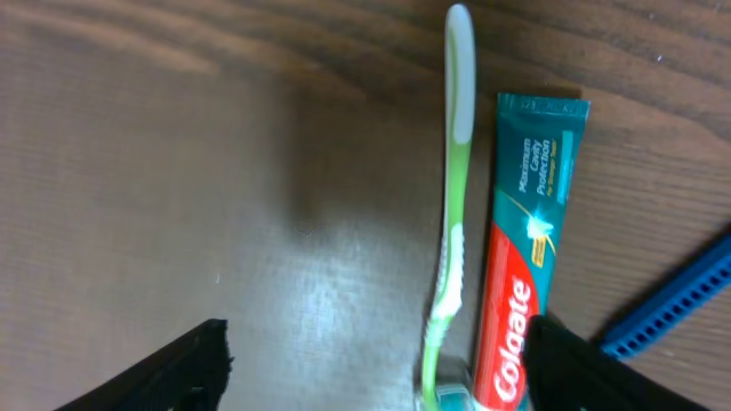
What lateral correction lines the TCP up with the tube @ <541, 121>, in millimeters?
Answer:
Taken left-right from the claw, the tube @ <541, 121> is located 66 mm right.
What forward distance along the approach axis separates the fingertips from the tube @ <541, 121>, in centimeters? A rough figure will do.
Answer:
In the pointing direction, the distance still to close between the jaws and the tube @ <541, 121> is 7 cm.
